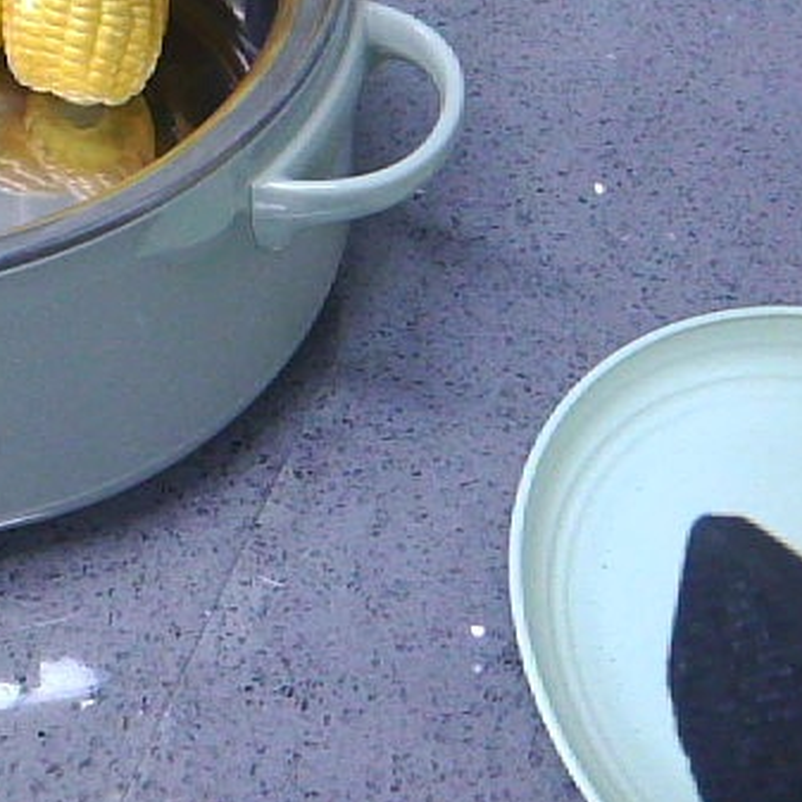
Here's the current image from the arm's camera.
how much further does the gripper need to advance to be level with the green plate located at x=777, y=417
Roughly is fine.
9 inches

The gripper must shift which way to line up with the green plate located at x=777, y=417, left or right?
Right

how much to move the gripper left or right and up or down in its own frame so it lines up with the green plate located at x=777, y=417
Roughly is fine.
Right 6 inches and down 4 inches

